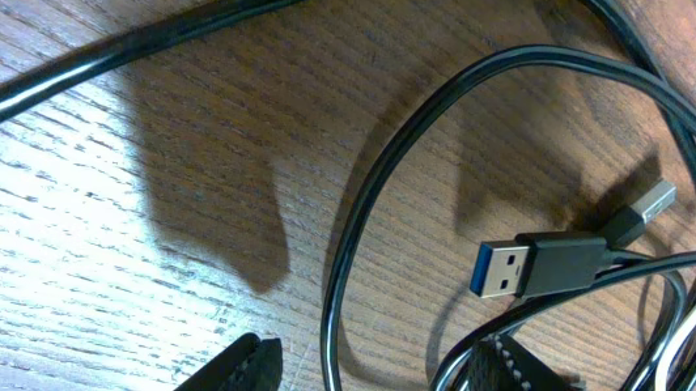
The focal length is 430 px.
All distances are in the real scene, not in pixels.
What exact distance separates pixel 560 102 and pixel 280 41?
0.072 meters

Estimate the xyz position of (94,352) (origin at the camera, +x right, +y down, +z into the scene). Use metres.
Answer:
(-0.060, 0.037, 0.104)

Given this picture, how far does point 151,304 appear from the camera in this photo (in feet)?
0.335

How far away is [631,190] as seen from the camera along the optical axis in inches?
4.95

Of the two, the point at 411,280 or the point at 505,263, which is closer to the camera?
the point at 505,263

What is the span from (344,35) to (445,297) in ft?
0.257

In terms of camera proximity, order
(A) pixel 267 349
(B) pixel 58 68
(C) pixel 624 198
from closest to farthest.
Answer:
1. (B) pixel 58 68
2. (A) pixel 267 349
3. (C) pixel 624 198

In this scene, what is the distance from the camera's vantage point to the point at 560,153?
11.4 cm

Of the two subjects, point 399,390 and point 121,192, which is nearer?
point 121,192

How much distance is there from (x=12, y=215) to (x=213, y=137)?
4.1 cm

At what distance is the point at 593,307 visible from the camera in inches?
5.64

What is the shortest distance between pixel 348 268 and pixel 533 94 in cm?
6.4

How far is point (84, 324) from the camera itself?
10.0 cm

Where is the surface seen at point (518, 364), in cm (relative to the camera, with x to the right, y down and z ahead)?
(3.2, 3.1, 7.5)

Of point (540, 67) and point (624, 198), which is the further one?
point (624, 198)

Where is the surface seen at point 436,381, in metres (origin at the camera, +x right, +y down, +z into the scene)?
(0.026, 0.055, 0.122)

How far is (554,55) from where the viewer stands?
0.097 meters

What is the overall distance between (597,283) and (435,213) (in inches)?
1.91

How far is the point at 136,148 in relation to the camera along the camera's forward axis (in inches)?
3.47

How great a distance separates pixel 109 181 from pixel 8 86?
0.073 feet

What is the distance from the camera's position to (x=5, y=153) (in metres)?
0.083

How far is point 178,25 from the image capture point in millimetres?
80

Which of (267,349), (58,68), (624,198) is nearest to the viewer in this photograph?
(58,68)
